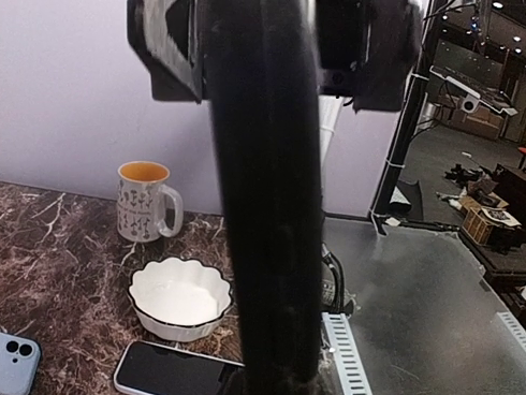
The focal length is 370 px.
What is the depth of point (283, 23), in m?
0.041
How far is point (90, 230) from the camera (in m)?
0.603
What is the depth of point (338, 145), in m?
0.791
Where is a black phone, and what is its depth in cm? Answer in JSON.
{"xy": [154, 371], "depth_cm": 36.8}
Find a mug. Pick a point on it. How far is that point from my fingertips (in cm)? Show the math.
Where the fingertips would meet: pixel (277, 385), depth: about 9.2 cm
Mug: pixel (144, 194), depth: about 56.1 cm
Ahead = object depth - fingertip depth = 56.1 - 9.2 = 46.9 cm
Right of the fingertips: about -19.8 cm
Down from the fingertips: about -4.7 cm
Total distance = sqrt(ahead^2 + right^2 + down^2) = sqrt(46.9^2 + (-19.8)^2 + (-4.7)^2) = 51.1 cm
